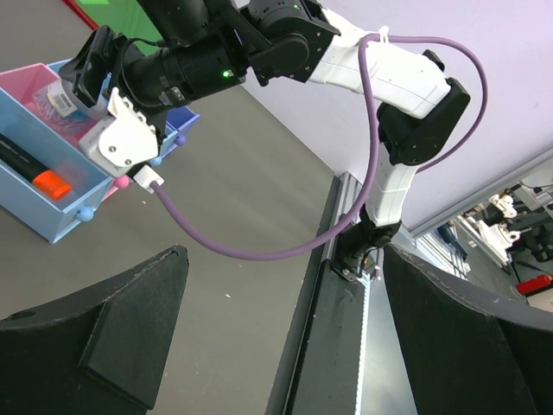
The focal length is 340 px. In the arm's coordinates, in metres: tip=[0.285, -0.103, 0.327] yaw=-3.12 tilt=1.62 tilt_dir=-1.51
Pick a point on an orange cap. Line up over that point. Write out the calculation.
Orange cap: pixel (48, 181)
Going straight down, the gripper lands at: (104, 402)
Gap right in the image: about -0.149 m
Gap up in the image: about 0.208 m
Image right, in the arm's axes = (cos(yaw), sin(yaw)) = (cos(-3.12), sin(-3.12)) = (-1.000, -0.022)
Image up, in the arm's axes = (-sin(yaw), cos(yaw)) = (0.022, -1.000)
Move = gap right * image right + gap up * image up = -0.149 * (-1.000, -0.022) + 0.208 * (0.022, -1.000) = (0.154, -0.205) m
Target = tip + move = (0.285, -0.103) + (0.154, -0.205) = (0.439, -0.308) m
Length of the move = sqrt(0.154^2 + (-0.205)^2) = 0.256 m
Lined up already (within 0.02 m)? 0.256 >= 0.02, so no
